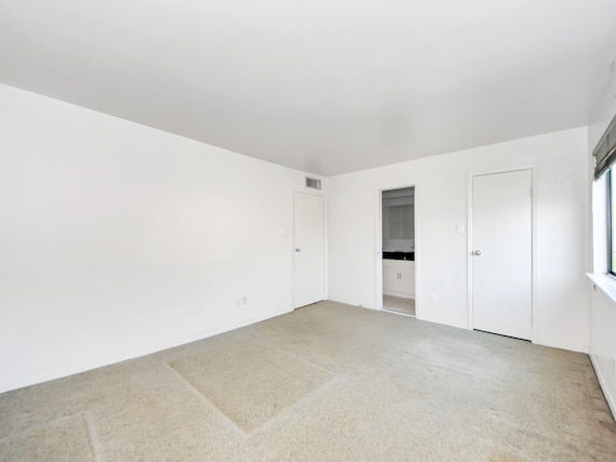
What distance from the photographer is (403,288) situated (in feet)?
16.9

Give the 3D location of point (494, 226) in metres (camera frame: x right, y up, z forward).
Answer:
(2.30, 0.05, 3.22)

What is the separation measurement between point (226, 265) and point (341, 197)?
93.1 inches

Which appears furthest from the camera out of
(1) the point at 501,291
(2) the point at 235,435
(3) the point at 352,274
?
(3) the point at 352,274

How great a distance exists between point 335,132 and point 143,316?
2.79 meters

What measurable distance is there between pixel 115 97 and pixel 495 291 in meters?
4.40

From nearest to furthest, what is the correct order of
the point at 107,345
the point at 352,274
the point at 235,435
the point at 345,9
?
the point at 345,9 < the point at 235,435 < the point at 107,345 < the point at 352,274

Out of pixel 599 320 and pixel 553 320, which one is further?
pixel 553 320

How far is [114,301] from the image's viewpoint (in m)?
2.67

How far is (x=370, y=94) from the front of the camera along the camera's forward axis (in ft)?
7.03

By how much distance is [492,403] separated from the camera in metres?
1.90

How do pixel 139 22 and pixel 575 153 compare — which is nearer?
pixel 139 22

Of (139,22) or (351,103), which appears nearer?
(139,22)

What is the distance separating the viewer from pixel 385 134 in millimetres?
2970

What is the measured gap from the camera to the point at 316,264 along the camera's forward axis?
4.90 m

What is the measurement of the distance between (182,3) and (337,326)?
3464mm

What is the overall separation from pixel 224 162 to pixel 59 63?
1.80 meters

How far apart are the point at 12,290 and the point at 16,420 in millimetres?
939

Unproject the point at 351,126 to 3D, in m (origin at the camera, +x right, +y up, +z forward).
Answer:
(0.46, 1.08, 2.76)

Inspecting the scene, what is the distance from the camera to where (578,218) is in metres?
2.69

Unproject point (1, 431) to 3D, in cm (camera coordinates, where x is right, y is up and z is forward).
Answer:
(-191, -126, 178)

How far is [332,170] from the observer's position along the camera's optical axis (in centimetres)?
458

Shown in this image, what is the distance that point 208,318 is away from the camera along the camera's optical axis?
3352mm
